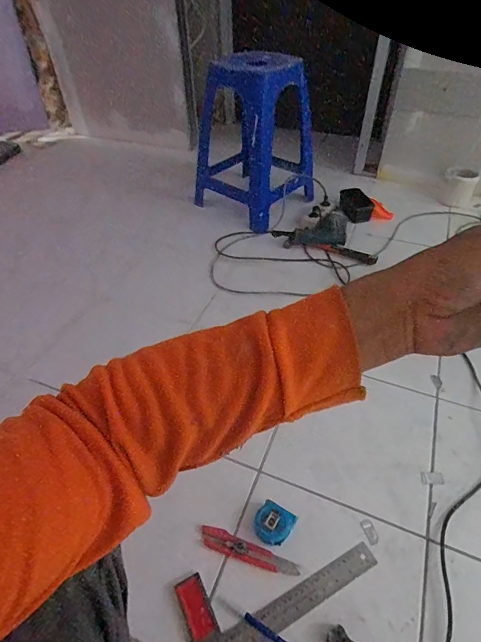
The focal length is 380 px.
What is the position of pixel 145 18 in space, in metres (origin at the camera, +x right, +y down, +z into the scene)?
(-0.352, -1.119, 1.407)

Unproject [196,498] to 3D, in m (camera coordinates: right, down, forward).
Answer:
(-0.077, 0.314, 0.673)

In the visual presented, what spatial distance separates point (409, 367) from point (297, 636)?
0.572 meters

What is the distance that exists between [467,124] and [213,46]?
108.3 cm

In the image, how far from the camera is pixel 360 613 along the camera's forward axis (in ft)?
1.833

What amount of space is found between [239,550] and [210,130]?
3.922ft

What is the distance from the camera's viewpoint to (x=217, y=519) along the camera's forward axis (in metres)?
0.658

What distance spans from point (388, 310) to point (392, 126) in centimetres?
148.8

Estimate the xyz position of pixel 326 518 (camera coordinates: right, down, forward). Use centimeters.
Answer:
(14.9, 34.3, 66.2)

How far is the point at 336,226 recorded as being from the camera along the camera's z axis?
4.199 ft

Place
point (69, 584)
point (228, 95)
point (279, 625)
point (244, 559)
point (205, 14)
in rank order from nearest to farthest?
point (69, 584) → point (279, 625) → point (244, 559) → point (228, 95) → point (205, 14)

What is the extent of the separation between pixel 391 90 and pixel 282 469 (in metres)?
1.379

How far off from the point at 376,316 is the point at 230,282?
94.4cm

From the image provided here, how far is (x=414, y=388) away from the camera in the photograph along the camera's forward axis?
850 mm

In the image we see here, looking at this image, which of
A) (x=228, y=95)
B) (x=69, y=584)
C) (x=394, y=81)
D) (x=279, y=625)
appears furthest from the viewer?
(x=394, y=81)

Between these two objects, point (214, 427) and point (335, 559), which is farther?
point (335, 559)

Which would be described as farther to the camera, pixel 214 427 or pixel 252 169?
pixel 252 169

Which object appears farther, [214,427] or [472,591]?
[472,591]

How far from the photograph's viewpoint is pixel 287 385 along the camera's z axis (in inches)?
9.75

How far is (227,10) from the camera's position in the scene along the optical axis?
156.9 centimetres

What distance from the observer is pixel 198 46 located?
5.192 ft

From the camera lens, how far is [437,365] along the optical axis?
0.880m

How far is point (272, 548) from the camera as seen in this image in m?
0.617
